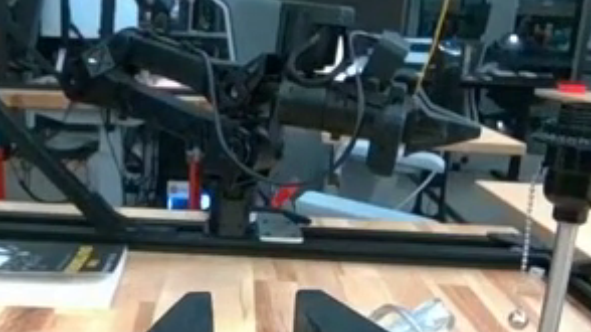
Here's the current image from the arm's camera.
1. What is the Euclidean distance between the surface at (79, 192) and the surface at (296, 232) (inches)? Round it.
I get 10 inches.
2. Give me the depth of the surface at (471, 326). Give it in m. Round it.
About 0.61 metres from the camera.
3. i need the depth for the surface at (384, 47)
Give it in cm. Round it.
Close to 65 centimetres.
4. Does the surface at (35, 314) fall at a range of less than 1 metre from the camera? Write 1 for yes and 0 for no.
1
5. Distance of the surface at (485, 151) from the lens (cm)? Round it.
It's roughly 170 centimetres from the lens.
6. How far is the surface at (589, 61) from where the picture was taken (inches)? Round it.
The surface at (589, 61) sits about 171 inches away.
